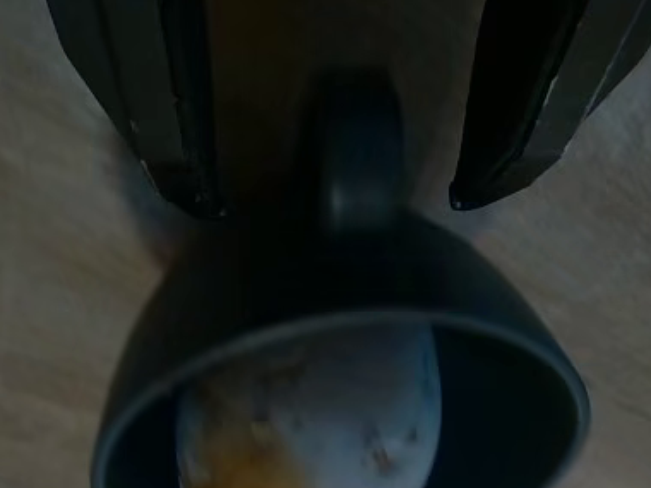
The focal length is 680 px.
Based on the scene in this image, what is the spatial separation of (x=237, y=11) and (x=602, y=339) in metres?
0.145

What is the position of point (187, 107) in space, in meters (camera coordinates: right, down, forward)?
(-0.017, -0.016, 0.082)

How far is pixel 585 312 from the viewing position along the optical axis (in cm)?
19.2

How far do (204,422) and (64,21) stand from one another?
85mm

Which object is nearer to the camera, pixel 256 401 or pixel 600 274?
pixel 256 401

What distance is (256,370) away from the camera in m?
0.125

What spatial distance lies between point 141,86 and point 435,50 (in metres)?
0.071

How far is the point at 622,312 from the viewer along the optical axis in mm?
195

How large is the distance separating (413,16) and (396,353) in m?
0.063

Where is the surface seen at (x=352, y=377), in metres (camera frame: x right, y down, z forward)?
(0.005, 0.025, 0.126)

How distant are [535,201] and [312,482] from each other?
0.083 meters

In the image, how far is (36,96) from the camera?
12.5 centimetres

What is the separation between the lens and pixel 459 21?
128 millimetres

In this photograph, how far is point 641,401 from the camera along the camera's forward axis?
230 millimetres

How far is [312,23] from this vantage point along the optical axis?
12.4 cm

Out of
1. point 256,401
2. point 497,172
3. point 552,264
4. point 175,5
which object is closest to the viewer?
point 175,5

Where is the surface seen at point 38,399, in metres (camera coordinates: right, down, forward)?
(-0.084, 0.046, 0.188)

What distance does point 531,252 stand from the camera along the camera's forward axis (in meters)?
0.172

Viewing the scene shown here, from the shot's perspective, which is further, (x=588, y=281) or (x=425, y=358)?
(x=588, y=281)

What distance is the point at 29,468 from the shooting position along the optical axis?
0.214 metres

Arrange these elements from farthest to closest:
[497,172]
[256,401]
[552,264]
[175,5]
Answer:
[552,264] → [256,401] → [497,172] → [175,5]

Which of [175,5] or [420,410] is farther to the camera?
[420,410]

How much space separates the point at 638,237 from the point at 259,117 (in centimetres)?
10.1
